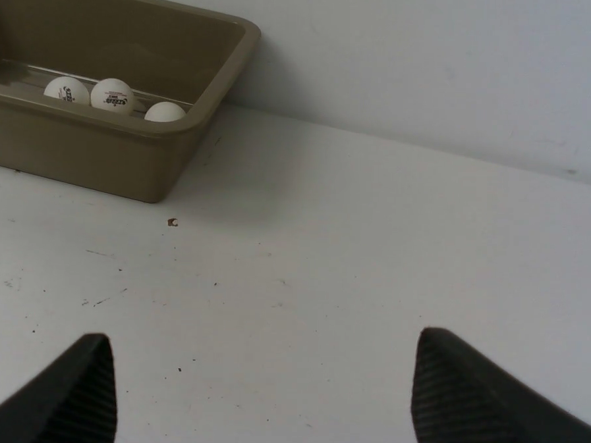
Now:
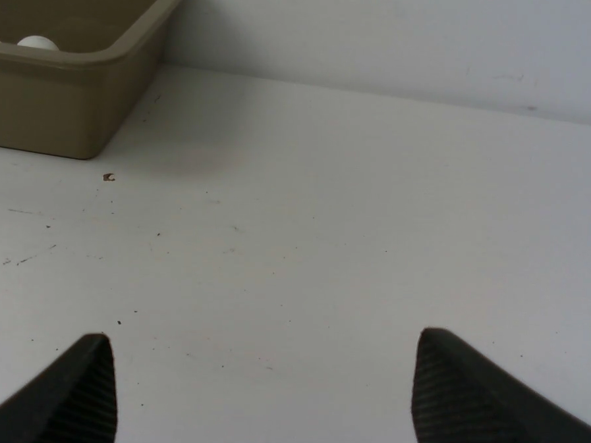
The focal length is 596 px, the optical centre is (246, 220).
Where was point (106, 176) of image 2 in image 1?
[170, 221]
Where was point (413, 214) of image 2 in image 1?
[448, 280]
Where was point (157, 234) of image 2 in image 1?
[214, 284]
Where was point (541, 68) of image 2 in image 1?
[587, 136]
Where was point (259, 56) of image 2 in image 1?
[315, 102]
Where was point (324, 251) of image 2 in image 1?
[363, 312]
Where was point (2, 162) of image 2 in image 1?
[80, 201]
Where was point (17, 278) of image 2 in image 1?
[93, 319]
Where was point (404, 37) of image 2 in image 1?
[455, 96]
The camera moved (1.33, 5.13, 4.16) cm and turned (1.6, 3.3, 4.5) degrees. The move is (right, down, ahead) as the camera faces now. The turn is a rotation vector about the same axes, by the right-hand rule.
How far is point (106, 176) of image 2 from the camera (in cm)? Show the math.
Match in image 1: (170, 221)
Lens distortion: small
Corrected for the turn = (170, 221) rotated by (-1.6, -3.3, -4.5) degrees = (136, 245)
Parallax in y = 245 - 176 = 69 px
Pixels from centre = 245 - 220 = 25 px
Depth = (focal length * move down - pixels from centre * move ahead) / parallax = (596 * 5.13 - 25 * 4.16) / 69 = (3057.48 - 104) / 69 = 2953.48 / 69 = 42.8 cm
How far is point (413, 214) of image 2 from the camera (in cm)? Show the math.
Match in image 1: (448, 280)
Lens distortion: small
Corrected for the turn = (448, 280) rotated by (-1.6, -3.3, -4.5) degrees = (416, 281)
Parallax in y = 281 - 214 = 67 px
Pixels from centre = 281 - 220 = 61 px
Depth = (focal length * move down - pixels from centre * move ahead) / parallax = (596 * 5.13 - 61 * 4.16) / 67 = (3057.48 - 253.76) / 67 = 2803.72 / 67 = 41.8 cm
